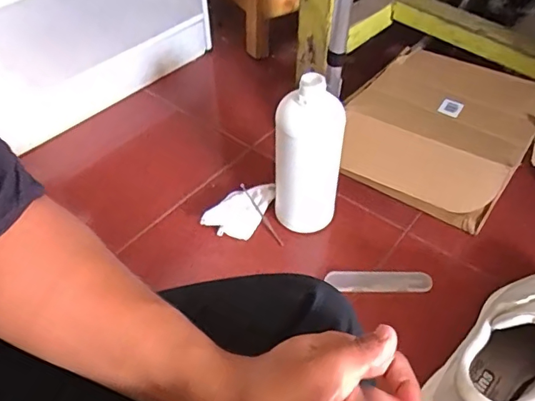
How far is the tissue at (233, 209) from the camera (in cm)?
72.2
